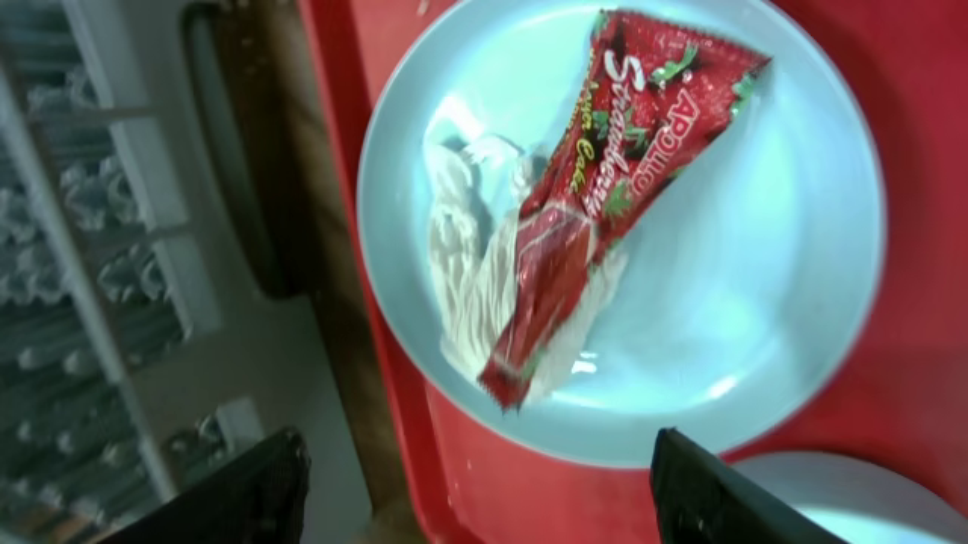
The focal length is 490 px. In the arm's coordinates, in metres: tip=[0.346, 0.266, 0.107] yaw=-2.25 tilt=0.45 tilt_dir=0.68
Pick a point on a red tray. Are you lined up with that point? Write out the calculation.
Red tray: at (908, 61)
Spot straight below the gripper: (588, 296)
Gap right in the picture ~ 0.078 m
Gap up in the picture ~ 0.074 m
Picture right, in the arm's axes = (cos(yaw), sin(yaw)) = (cos(-2.25), sin(-2.25)) = (-0.628, -0.778)
Picture up, in the arm's axes = (-sin(yaw), cos(yaw)) = (0.778, -0.628)
Move = gap right * picture right + gap up * picture up = 0.078 * (-0.628, -0.778) + 0.074 * (0.778, -0.628) = (0.009, -0.107) m
New position = tip + move = (0.346, 0.266) + (0.009, -0.107) = (0.355, 0.159) m
Length of the move = sqrt(0.009**2 + (-0.107)**2) = 0.107 m
Lined up (within 0.02 m)? 0.107 >= 0.02, so no
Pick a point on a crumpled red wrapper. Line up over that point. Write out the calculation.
Crumpled red wrapper: at (607, 180)
Spot straight below the gripper: (588, 296)
Gap right in the picture ~ 0.001 m
Gap up in the picture ~ 0.038 m
Picture right, in the arm's axes = (cos(yaw), sin(yaw)) = (cos(-2.25), sin(-2.25)) = (-0.628, -0.778)
Picture up, in the arm's axes = (-sin(yaw), cos(yaw)) = (0.778, -0.628)
Move = gap right * picture right + gap up * picture up = 0.001 * (-0.628, -0.778) + 0.038 * (0.778, -0.628) = (0.029, -0.025) m
New position = tip + move = (0.346, 0.266) + (0.029, -0.025) = (0.375, 0.241) m
Length of the move = sqrt(0.029**2 + (-0.025)**2) = 0.038 m
Lined up before the move (within 0.02 m)? 0.038 >= 0.02, so no
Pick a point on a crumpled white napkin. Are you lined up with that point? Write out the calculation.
Crumpled white napkin: at (471, 272)
Spot straight below the gripper: (588, 296)
Gap right in the picture ~ -0.052 m
Gap up in the picture ~ -0.004 m
Picture right, in the arm's axes = (cos(yaw), sin(yaw)) = (cos(-2.25), sin(-2.25)) = (-0.628, -0.778)
Picture up, in the arm's axes = (-sin(yaw), cos(yaw)) = (0.778, -0.628)
Move = gap right * picture right + gap up * picture up = -0.052 * (-0.628, -0.778) + (-0.004) * (0.778, -0.628) = (0.030, 0.043) m
New position = tip + move = (0.346, 0.266) + (0.030, 0.043) = (0.376, 0.309) m
Length of the move = sqrt(0.030**2 + 0.043**2) = 0.052 m
Lined up (within 0.02 m)? 0.052 >= 0.02, so no
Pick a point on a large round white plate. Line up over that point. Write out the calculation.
Large round white plate: at (758, 287)
Spot straight below the gripper: (588, 296)
Gap right in the picture ~ 0.053 m
Gap up in the picture ~ 0.003 m
Picture right, in the arm's axes = (cos(yaw), sin(yaw)) = (cos(-2.25), sin(-2.25)) = (-0.628, -0.778)
Picture up, in the arm's axes = (-sin(yaw), cos(yaw)) = (0.778, -0.628)
Move = gap right * picture right + gap up * picture up = 0.053 * (-0.628, -0.778) + 0.003 * (0.778, -0.628) = (-0.031, -0.043) m
New position = tip + move = (0.346, 0.266) + (-0.031, -0.043) = (0.315, 0.223) m
Length of the move = sqrt((-0.031)**2 + (-0.043)**2) = 0.053 m
Lined up before the move (within 0.02 m)? 0.053 >= 0.02, so no
